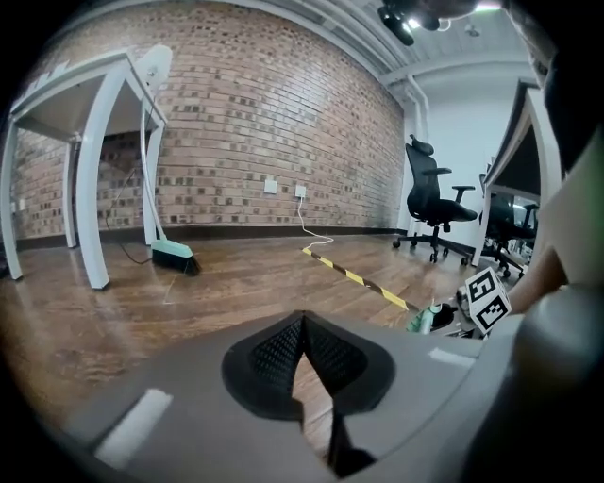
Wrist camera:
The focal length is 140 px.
**quick q: the office chair seen at (x=429, y=203) under 30 in from the cam?**
no

**what depth is the spot at (x=371, y=125) at
Reply in plain English.**
Looks like 53.5 in.

**Which one is less deep in the scene, the spot at (x=299, y=222) or the spot at (x=256, y=205)? Reply in plain English.**
That's the spot at (x=256, y=205).

**Please tell me the depth of the spot at (x=362, y=149) as seen from the camera. Reply in plain English.**
Close to 54.1 in.

**Camera-to-spot at (x=337, y=191) range? Reply in plain English.**
Looks like 52.3 in.

**Estimate depth: the spot at (x=288, y=347). Reply in plain English.**
Close to 3.2 in.

